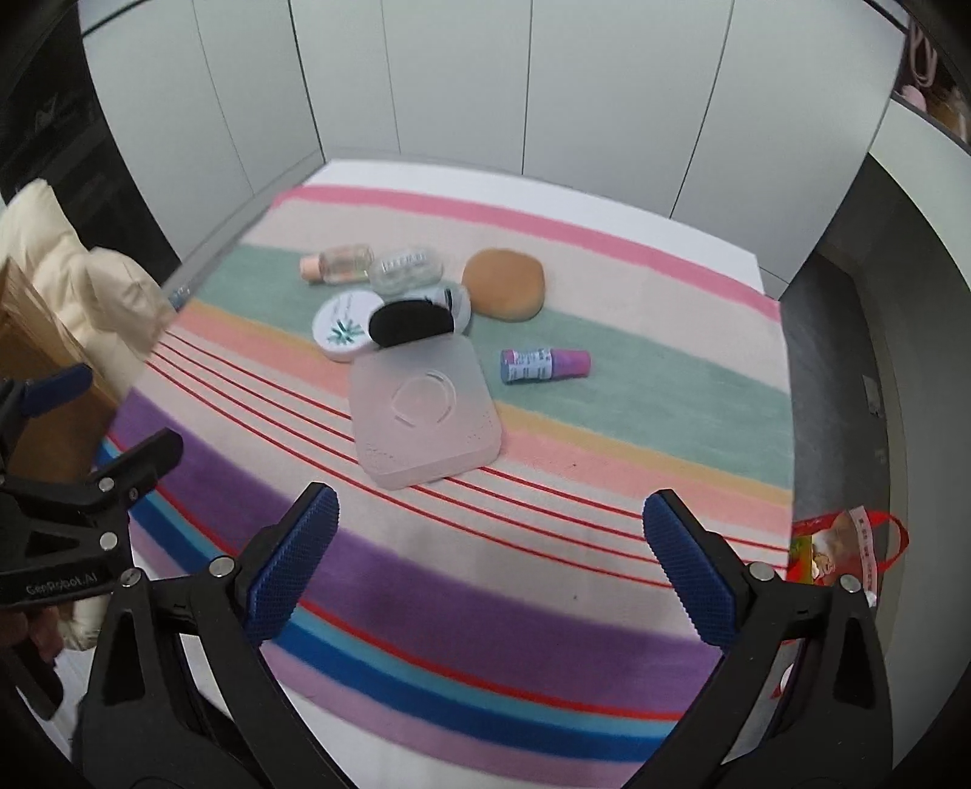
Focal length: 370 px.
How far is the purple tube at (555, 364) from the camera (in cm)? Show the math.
Physical size: about 5.9 cm
Endpoints: (500, 366), (590, 364)
Size in pixels = sqrt((590 - 500)^2 + (366 - 364)^2) = 90 px
Depth = focal length * physical size / size in pixels = 370 * 5.9 / 90 = 24.3 cm
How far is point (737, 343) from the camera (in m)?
0.26
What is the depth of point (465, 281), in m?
0.27
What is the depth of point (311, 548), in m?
0.09
